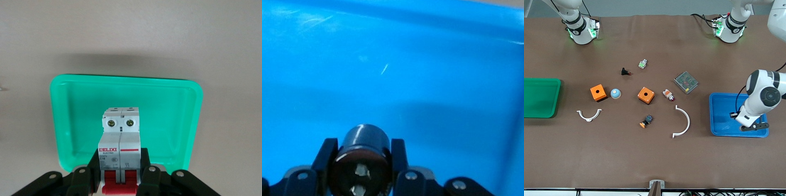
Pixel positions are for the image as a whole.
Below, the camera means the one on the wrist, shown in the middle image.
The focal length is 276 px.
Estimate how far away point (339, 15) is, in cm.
23.6
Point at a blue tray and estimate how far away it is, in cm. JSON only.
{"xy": [280, 65], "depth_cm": 24.9}
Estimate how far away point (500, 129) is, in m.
0.236
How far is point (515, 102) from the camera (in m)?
0.231
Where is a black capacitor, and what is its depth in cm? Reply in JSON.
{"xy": [362, 152], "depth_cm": 13.1}
